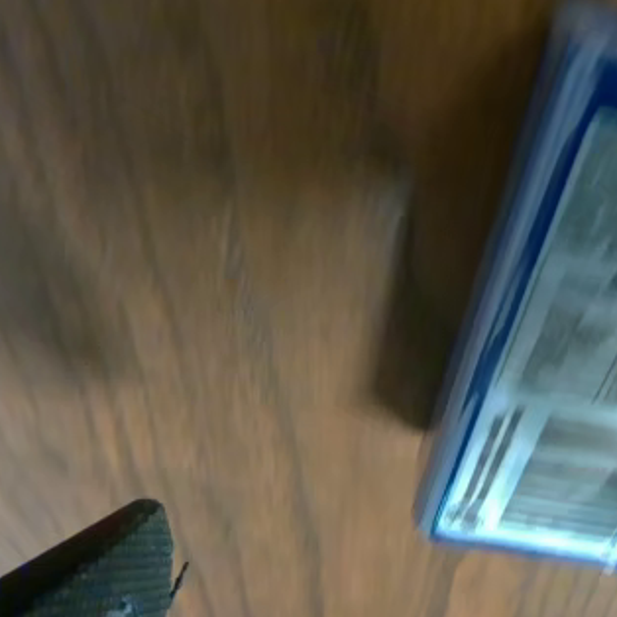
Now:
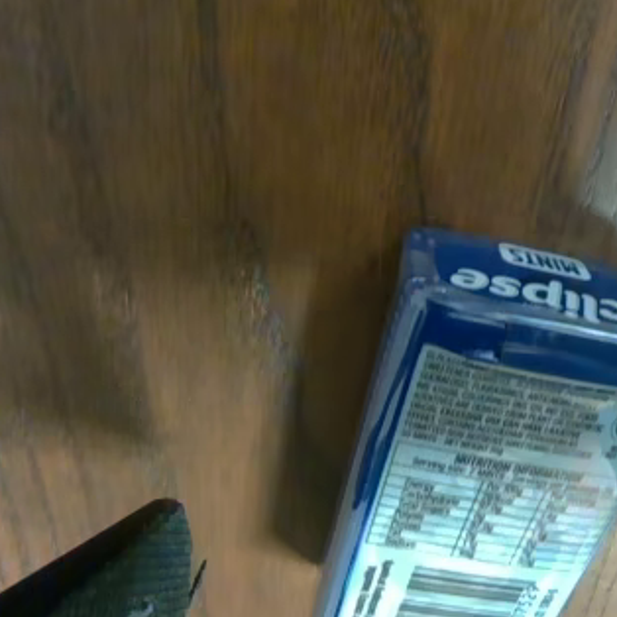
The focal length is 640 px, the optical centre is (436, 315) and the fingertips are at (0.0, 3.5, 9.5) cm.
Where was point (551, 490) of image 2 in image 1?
out of view
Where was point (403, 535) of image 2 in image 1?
[541, 375]
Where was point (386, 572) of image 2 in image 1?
[515, 422]
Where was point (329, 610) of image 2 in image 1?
[443, 472]
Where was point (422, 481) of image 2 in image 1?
[569, 307]
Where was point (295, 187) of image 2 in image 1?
out of view
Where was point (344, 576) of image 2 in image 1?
[466, 430]
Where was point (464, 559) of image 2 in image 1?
[606, 410]
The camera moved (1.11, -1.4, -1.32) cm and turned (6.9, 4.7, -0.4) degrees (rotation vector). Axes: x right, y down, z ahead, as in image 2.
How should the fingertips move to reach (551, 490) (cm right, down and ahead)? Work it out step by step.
Match in image 1: out of view, so can't triangulate
Depth ≈ 8.2 cm
Right of the camera = (x − centre x) × depth ÷ focal length = (551 − 436) × 8.2 ÷ 640 = 1.5 cm
Down from the camera = (y − centre y) × depth ÷ focal length = (490 − 315) × 8.2 ÷ 640 = 2.2 cm
From the fingertips = (right, down, depth) − fingertips = (1.5, 2.2, 8.2) − (0.0, 3.5, 9.5) = (1.5, -1.3, -1.3) cm
Between the fingers? maybe
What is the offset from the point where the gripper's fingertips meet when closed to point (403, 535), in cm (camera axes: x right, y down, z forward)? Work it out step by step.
Match in image 1: (541, 375)
Lens distortion: small
Corrected for the turn = (541, 375) rotated by (-6.9, -4.7, 0.4) degrees = (488, 454)
Parallax in x = 488 − 403 = 85 px
Pixels from centre = 488 − 436 = 52 px
Depth = (focal length × move right − pixels from centre × move ahead) ÷ parallax = (640 × 1.11 − 52 × (-1.32)) ÷ 85 = (710.4 − (-68.64)) ÷ 85 = 779.04 ÷ 85 = 9.2 cm
Right of the camera = (x − centre x) × depth ÷ focal length = (403 − 436) × 9.2 ÷ 640 = -0.5 cm
Down from the camera = (y − centre y) × depth ÷ focal length = (535 − 315) × 9.2 ÷ 640 = 3.2 cm
From the fingertips = (right, down, depth) − fingertips = (-0.5, 3.2, 9.2) − (0.0, 3.5, 9.5) = (-0.5, -0.3, -0.3) cm
Between the fingers? yes
